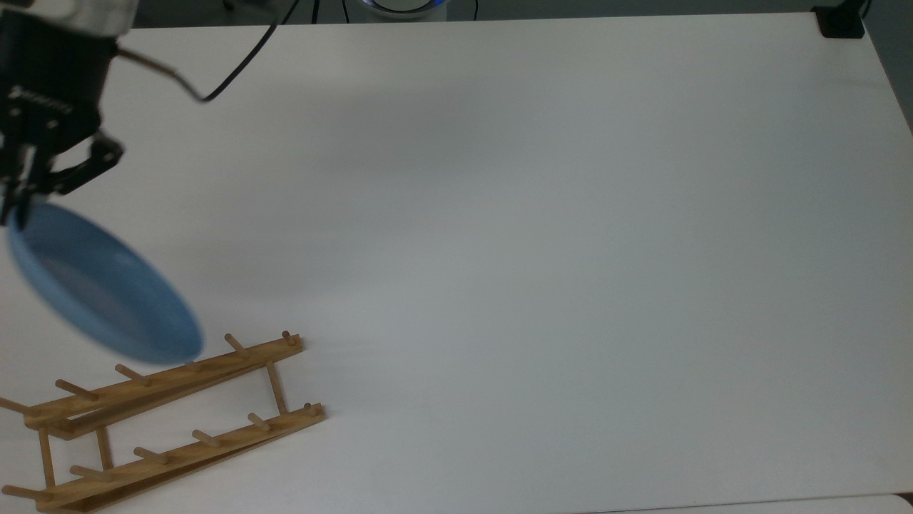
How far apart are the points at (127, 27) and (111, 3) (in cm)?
2.8
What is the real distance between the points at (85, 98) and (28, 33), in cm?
5.5
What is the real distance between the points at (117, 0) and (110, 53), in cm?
5.6
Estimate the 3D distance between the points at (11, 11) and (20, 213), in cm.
16.0
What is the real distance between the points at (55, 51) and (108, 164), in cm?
9.7
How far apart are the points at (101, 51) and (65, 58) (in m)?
0.026
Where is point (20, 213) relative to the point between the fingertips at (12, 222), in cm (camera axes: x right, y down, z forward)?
1.5, -0.6, -1.2
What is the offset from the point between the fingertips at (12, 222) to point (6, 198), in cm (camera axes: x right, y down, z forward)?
0.9, -1.8, -2.0
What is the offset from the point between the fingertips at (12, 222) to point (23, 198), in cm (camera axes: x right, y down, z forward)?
2.1, -1.9, -1.7
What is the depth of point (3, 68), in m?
0.453
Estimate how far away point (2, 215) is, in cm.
51.6
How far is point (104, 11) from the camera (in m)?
0.452
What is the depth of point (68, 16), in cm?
43.9
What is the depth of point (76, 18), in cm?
44.2
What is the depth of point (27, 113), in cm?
48.6
